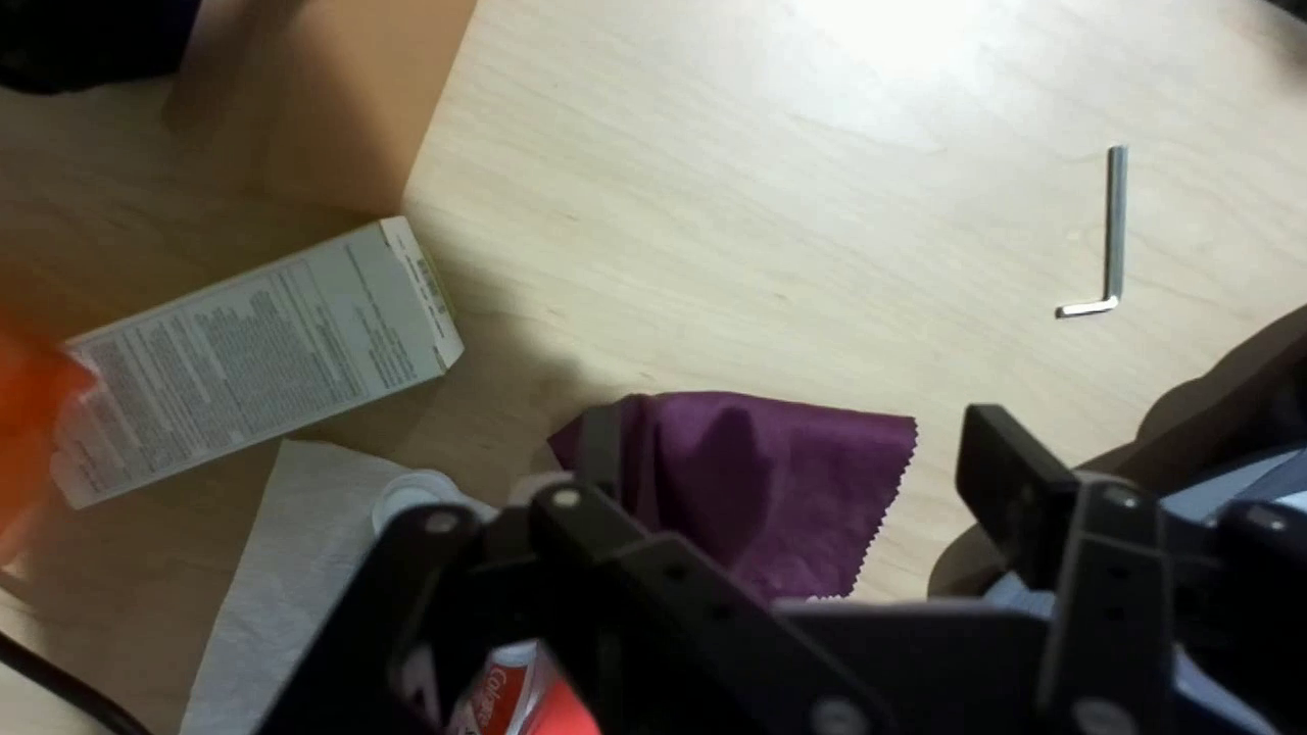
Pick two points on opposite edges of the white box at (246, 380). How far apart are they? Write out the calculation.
Actual size ≈ 5.1 cm
Edges: (209, 285), (269, 439)
Size in the image = sqrt((269 - 209)^2 + (439 - 285)^2) = 165 px
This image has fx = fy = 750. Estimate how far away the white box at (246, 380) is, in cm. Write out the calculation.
Depth = focal length * actual size / size in the image = 750 * 5.1 / 165 = 23.2 cm
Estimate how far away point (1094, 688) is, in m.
0.07
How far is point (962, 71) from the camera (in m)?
0.25
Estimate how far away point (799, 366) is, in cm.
27.8
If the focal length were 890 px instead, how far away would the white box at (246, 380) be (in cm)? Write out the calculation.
Depth = focal length * actual size / size in the image = 890 * 5.1 / 165 = 27.5 cm
